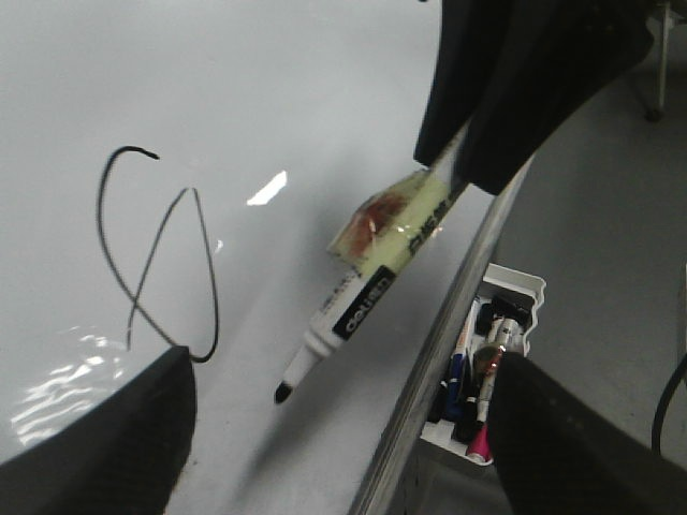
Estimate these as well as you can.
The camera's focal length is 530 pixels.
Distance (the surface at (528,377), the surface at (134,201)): 188 mm
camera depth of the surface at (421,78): 420 mm
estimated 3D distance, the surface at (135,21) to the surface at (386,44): 198 mm
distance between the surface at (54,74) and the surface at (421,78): 271 mm
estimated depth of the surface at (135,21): 266 mm
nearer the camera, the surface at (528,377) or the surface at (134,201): the surface at (528,377)
